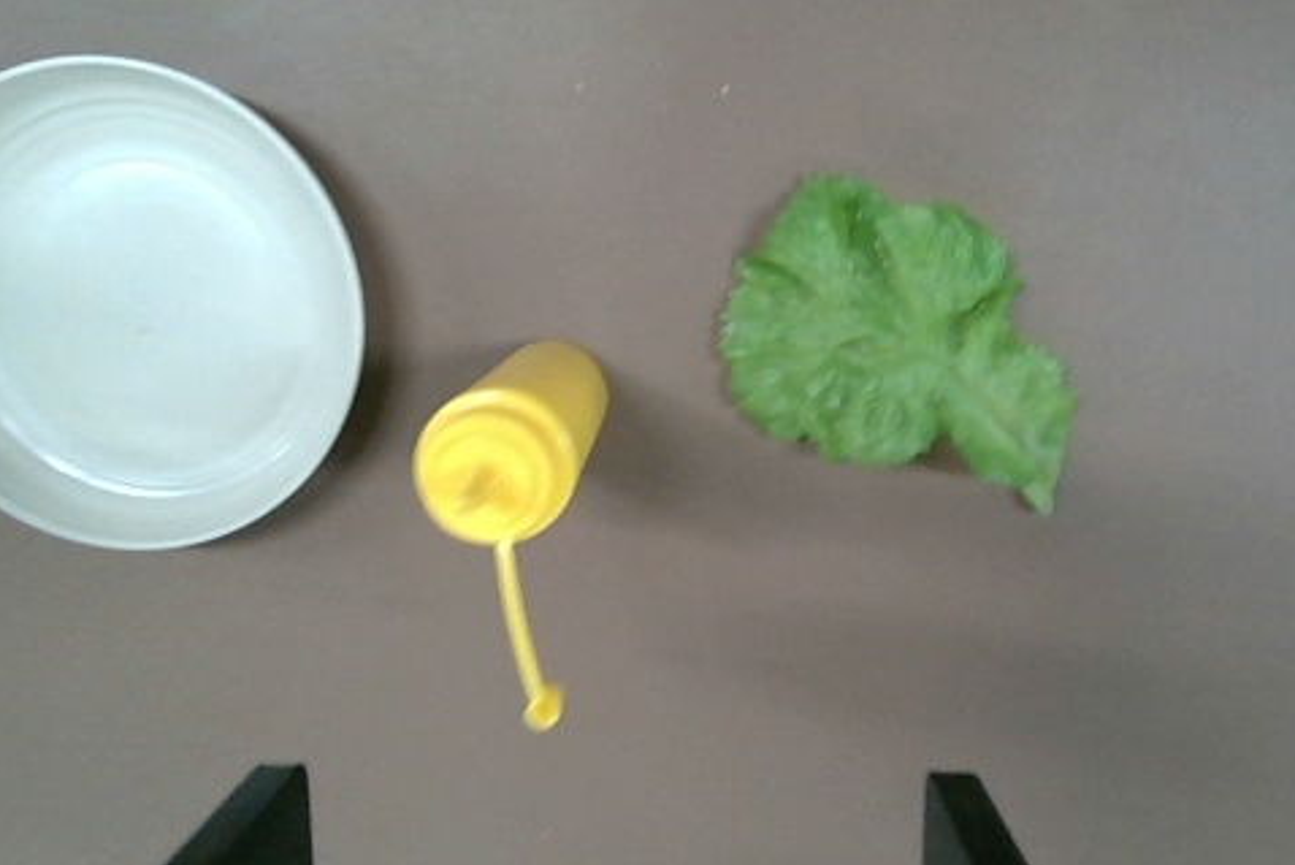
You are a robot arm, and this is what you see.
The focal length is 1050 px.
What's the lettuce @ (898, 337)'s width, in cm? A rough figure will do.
Looks like 15 centimetres.

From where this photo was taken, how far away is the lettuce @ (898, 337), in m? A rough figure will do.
Looks like 0.43 metres.

